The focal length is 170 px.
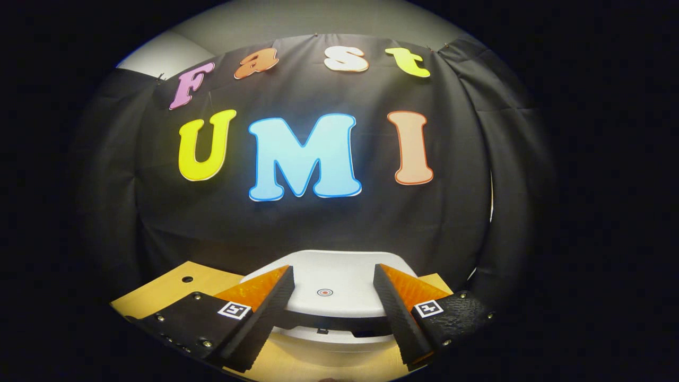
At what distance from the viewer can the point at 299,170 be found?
494 millimetres

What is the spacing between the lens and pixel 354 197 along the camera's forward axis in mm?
513

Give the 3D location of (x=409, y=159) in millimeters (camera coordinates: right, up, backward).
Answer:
(243, 132, -508)

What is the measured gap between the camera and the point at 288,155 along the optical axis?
0.490 m

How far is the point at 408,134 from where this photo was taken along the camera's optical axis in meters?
0.501

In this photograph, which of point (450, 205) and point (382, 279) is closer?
point (382, 279)

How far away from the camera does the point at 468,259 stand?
52.4 cm

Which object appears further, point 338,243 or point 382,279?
point 338,243

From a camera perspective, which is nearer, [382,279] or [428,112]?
[382,279]

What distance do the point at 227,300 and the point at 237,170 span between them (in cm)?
52.5

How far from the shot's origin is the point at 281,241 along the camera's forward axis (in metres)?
0.514

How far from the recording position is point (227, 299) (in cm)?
6.8

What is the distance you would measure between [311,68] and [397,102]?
0.373m

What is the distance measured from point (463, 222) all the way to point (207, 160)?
39.83 inches

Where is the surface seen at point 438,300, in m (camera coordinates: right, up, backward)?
(0.060, -0.069, -0.065)

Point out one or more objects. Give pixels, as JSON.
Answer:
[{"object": "lid", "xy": [331, 284]}]

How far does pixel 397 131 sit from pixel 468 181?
35.4 cm

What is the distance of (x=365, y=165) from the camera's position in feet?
1.660
